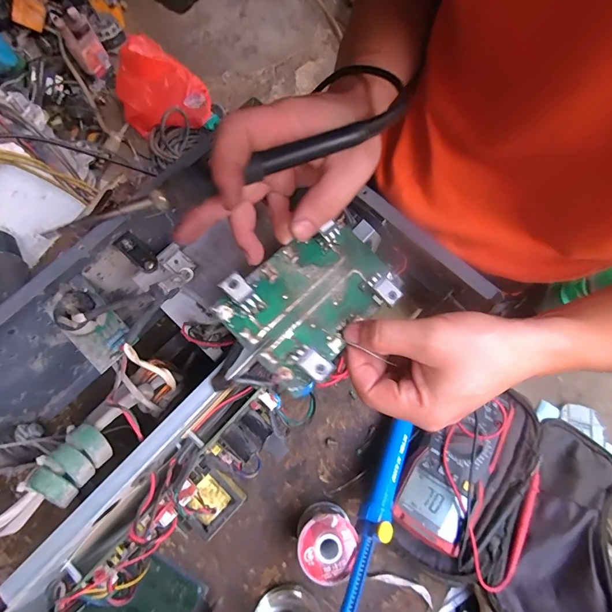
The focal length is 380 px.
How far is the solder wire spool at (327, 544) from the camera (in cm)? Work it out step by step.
Opposite edges: (327, 501), (327, 587)
True span ≈ 9.5 cm
Span in pixels = 587 - 501 = 86 px
Depth = focal length * true span / span in pixels = 380 * 9.5 / 86 = 42.0 cm
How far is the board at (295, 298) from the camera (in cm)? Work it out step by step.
Opposite edges: (225, 378), (386, 264)
True span ≈ 14.3 cm
Span in pixels = sqrt((386 - 225)^2 + (378 - 264)^2) = 197 px
Depth = focal length * true span / span in pixels = 380 * 14.3 / 197 = 27.6 cm
